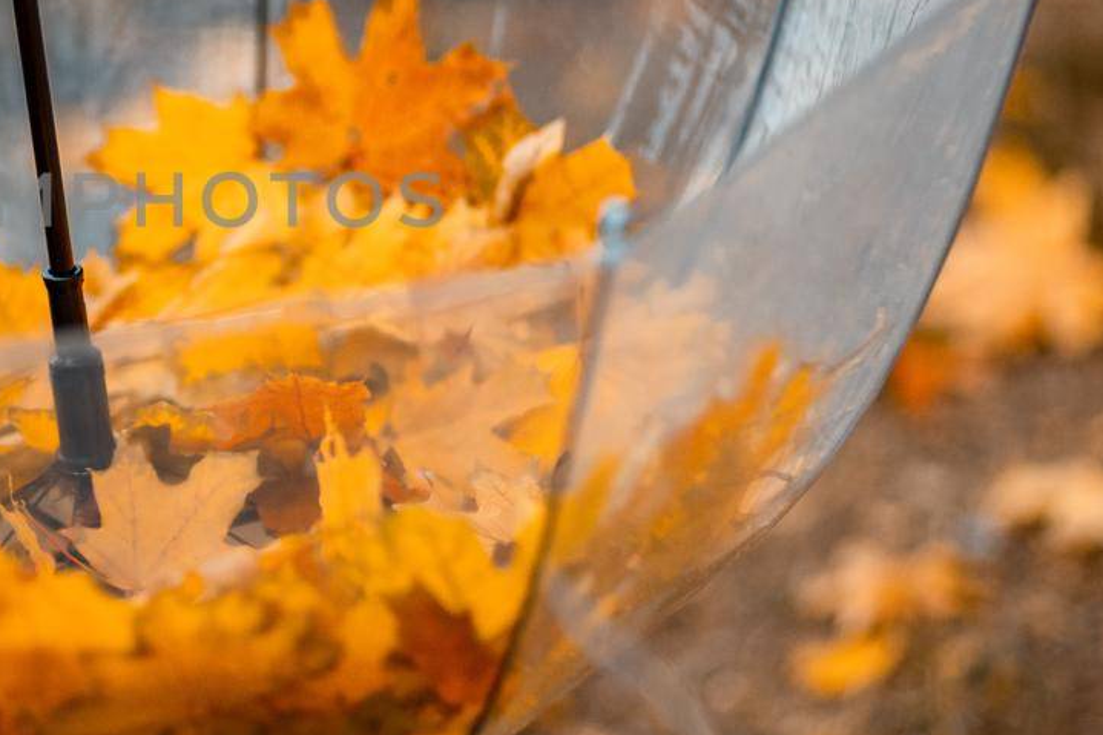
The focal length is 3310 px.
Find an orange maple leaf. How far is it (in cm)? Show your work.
Location: (375, 94)
Edge pixels: (256, 102), (508, 98)
Apparent span = sqrt((508 - 256)**2 + (102 - 98)**2) = 252 px
Physical span ~ 12.1 cm
Distance from the camera = focal length * physical span / apparent span = 3310 * 12.1 / 252 = 158.9 cm
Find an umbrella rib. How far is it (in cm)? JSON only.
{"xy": [562, 459], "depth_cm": 118.8}
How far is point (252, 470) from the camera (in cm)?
122.2
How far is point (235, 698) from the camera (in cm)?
123.0
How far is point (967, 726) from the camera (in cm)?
233.1
